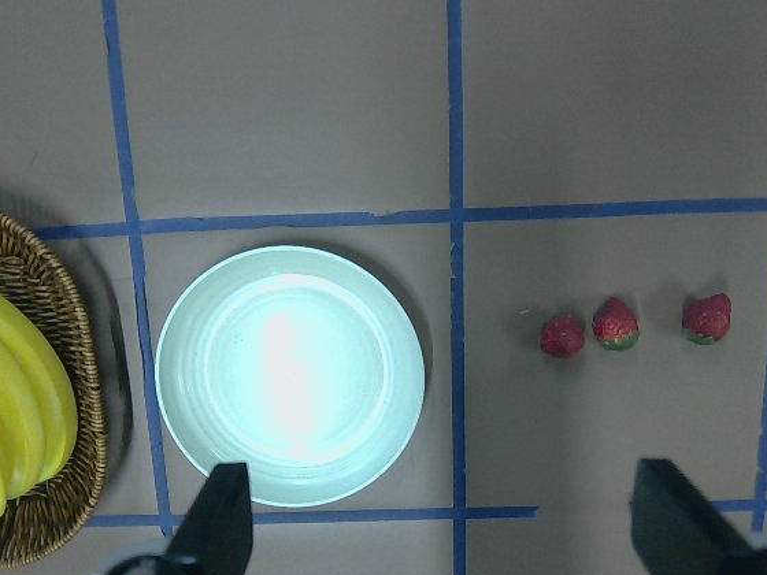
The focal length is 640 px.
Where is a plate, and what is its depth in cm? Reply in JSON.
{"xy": [291, 375], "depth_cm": 48.5}
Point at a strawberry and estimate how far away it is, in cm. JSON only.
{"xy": [617, 327], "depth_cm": 45.3}
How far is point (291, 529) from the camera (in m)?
0.520
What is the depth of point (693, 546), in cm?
11.6
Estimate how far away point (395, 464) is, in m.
0.507
